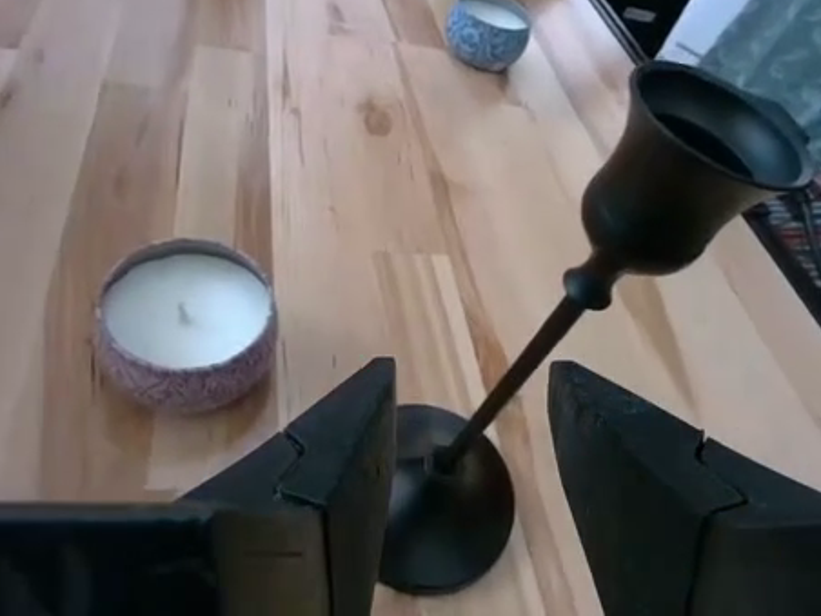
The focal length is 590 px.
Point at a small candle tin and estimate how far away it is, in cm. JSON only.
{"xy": [193, 389], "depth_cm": 19.6}
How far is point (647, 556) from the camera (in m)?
0.070
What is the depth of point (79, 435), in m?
0.202
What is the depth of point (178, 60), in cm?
35.3
